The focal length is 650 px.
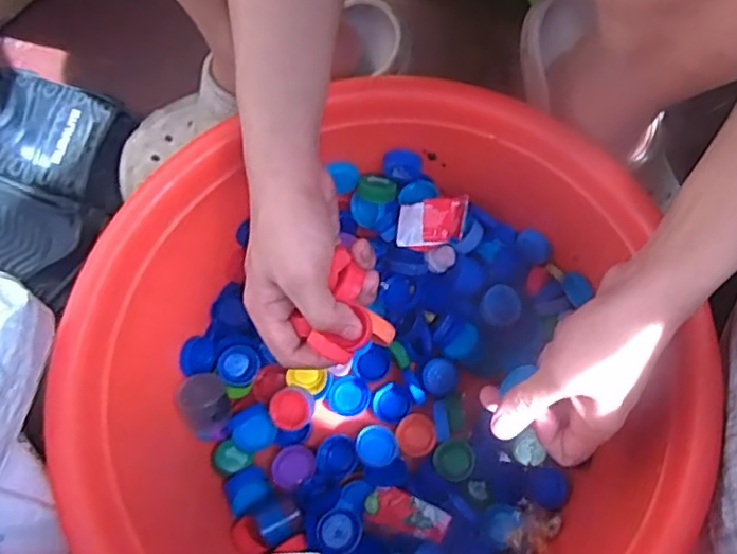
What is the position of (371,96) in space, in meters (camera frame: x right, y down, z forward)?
(0.004, -0.124, 0.451)

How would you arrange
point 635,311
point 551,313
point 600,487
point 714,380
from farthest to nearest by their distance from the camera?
point 551,313 → point 600,487 → point 714,380 → point 635,311

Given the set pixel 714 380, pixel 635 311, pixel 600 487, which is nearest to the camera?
pixel 635 311

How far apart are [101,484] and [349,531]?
166 millimetres

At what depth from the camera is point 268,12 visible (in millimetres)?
348

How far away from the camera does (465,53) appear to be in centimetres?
62.5

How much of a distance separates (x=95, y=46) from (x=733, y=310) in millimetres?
596

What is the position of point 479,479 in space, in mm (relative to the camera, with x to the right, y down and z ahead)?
(86, 155, 485)

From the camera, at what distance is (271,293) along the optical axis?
1.309ft

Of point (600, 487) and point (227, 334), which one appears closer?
point (600, 487)

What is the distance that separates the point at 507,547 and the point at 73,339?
31.7 cm

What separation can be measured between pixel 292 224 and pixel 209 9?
0.173 m

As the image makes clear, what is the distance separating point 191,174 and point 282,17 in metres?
0.139

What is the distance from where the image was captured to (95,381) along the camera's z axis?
1.342ft

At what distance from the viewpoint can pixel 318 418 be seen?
1.673 ft

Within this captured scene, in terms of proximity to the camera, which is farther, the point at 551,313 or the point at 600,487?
the point at 551,313

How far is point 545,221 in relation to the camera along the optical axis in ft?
1.561

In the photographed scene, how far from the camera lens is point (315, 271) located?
377mm

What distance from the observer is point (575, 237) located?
1.512ft

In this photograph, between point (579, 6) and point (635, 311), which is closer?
point (635, 311)

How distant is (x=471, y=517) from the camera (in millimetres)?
462

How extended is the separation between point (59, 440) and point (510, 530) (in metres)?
0.297

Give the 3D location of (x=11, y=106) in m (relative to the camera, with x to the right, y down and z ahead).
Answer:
(-0.268, -0.130, 0.546)
